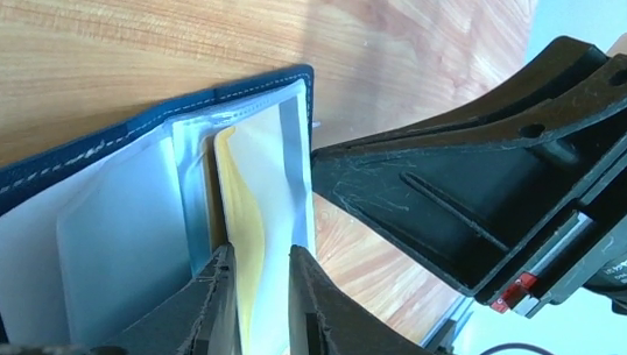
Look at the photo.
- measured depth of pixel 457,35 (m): 0.384
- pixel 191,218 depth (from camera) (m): 0.136
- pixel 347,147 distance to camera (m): 0.191
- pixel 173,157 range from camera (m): 0.129
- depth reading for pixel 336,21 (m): 0.209
